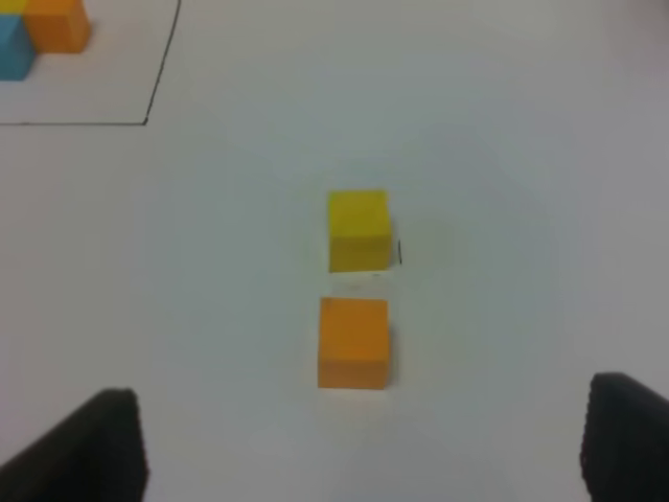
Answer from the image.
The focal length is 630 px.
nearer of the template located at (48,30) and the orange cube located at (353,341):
orange cube
